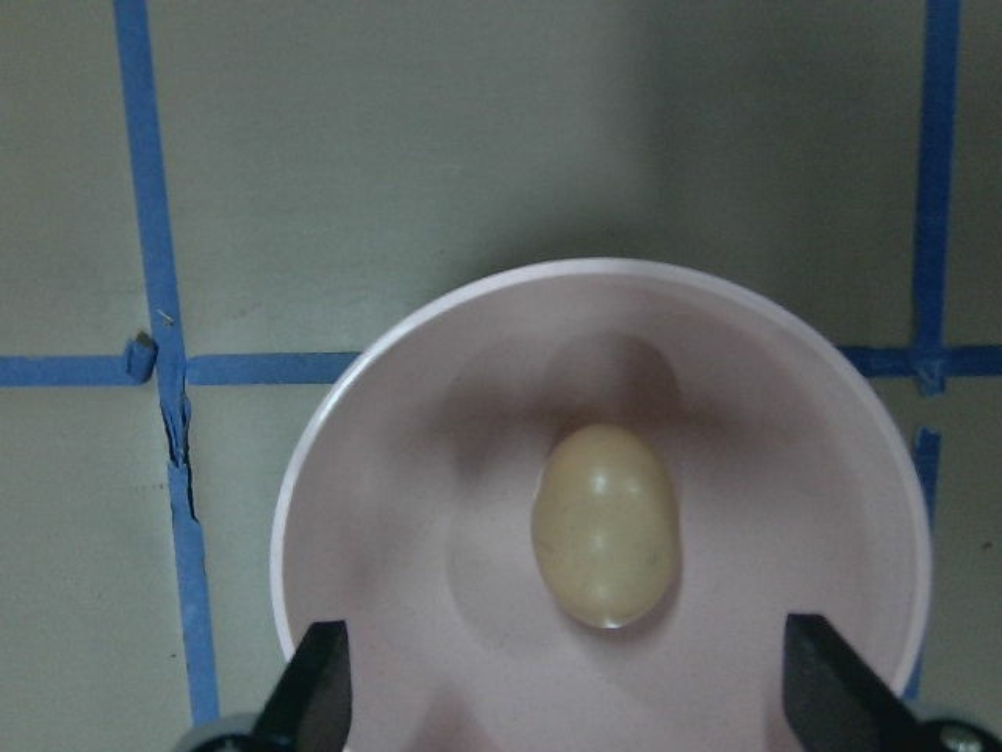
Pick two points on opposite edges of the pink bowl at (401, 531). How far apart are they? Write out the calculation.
Real size ≈ 14.2 cm
Edge pixels: (277, 505), (922, 505)
Size in the image = 922 - 277 = 645 px
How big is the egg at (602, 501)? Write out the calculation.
Real size ≈ 5.6 cm
Edge pixels: (597, 424), (612, 628)
Size in the image = √((612 - 597)² + (628 - 424)²) = 205 px
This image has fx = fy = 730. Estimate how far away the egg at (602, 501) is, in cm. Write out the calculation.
Distance from the camera = focal length × real size / size in the image = 730 × 5.6 / 205 = 19.9 cm
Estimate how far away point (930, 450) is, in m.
0.228
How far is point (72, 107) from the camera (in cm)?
21.7
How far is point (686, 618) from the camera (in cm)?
22.2
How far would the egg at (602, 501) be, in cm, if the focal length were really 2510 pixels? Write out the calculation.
Distance from the camera = focal length × real size / size in the image = 2510 × 5.6 / 205 = 68.6 cm
